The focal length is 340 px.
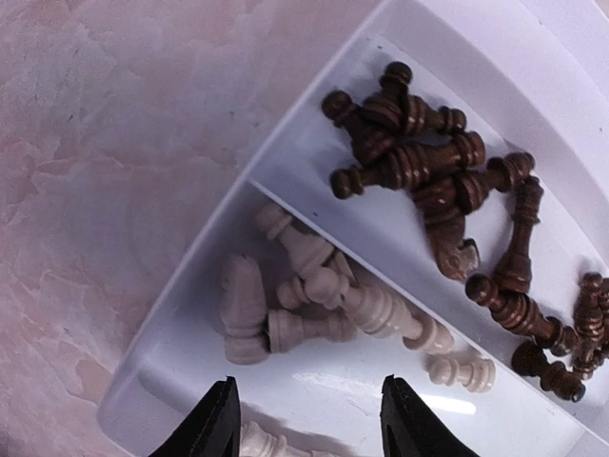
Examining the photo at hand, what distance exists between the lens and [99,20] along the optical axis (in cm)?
11.3

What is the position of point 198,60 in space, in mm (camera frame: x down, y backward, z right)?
(-67, -117, -42)

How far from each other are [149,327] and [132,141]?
75 mm

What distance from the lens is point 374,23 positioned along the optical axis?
0.118 metres

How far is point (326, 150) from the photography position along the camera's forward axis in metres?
0.120

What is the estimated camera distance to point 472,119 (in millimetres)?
123

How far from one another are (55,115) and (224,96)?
0.262 feet

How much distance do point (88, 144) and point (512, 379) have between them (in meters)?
0.222

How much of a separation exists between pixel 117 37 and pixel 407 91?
12.4 centimetres

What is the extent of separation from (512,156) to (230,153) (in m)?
0.111

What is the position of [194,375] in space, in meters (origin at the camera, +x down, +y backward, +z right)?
(0.060, -0.124, -0.045)

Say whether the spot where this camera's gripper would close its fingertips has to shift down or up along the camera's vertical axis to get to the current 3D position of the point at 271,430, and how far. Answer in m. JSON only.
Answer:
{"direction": "down", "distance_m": 0.037}

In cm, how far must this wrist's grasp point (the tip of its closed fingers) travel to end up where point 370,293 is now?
3.7

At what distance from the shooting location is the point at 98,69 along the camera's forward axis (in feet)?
0.376

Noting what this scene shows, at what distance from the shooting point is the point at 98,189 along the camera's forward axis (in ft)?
0.388

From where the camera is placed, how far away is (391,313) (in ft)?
0.350

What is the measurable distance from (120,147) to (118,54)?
1.66 inches

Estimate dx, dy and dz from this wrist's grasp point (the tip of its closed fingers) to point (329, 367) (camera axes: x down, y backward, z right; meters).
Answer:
(0.004, -0.032, 0.008)

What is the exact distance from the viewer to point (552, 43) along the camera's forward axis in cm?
12.3

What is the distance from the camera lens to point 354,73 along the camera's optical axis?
0.119 metres

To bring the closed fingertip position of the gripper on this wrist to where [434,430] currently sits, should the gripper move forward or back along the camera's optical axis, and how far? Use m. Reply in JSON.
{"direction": "back", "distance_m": 0.032}

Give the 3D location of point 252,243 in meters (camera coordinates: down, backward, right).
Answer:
(0.005, -0.121, -0.019)
